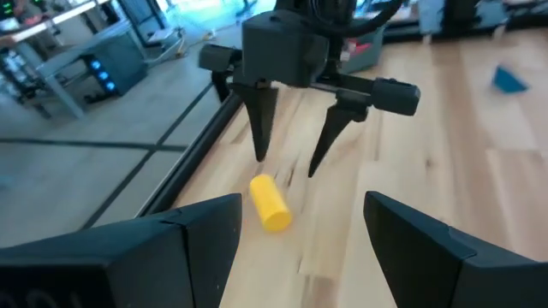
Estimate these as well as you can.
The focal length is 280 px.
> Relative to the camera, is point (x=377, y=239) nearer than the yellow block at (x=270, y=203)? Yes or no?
Yes.
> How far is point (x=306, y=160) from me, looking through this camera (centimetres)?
Point (x=306, y=160) sits about 36 centimetres away.
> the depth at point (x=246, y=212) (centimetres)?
Its depth is about 32 centimetres.
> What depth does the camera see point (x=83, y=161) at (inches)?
Estimated at 86 inches.
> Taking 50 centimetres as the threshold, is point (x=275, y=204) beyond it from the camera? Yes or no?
No.
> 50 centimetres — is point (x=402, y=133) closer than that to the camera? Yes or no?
Yes.
